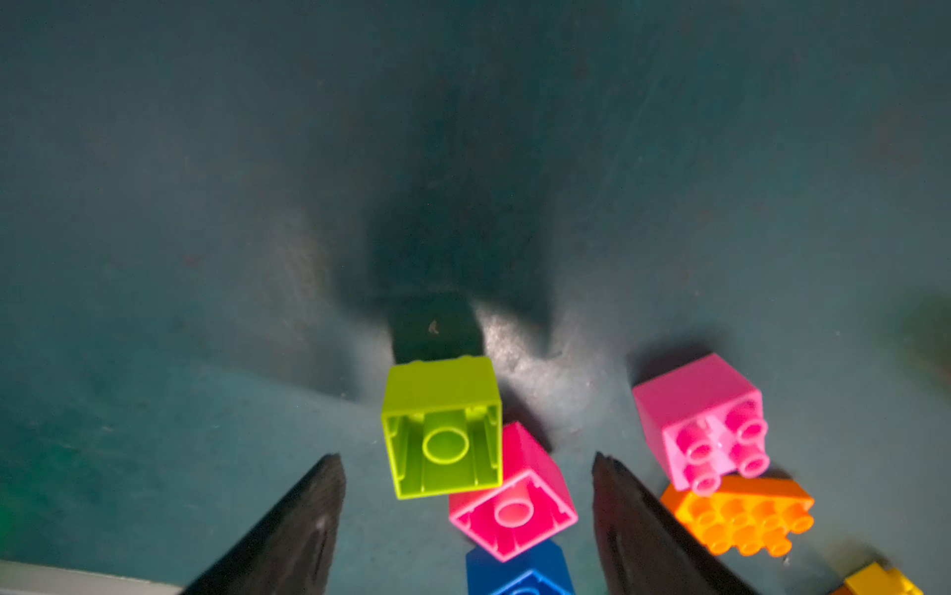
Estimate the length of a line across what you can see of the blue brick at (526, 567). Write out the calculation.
Physical size: about 4.1 cm
Opposite edges: (466, 567), (567, 567)
Apparent size = 567 - 466 = 101 px
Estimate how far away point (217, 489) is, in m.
0.120
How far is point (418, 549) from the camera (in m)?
0.142
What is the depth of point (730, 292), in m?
0.107
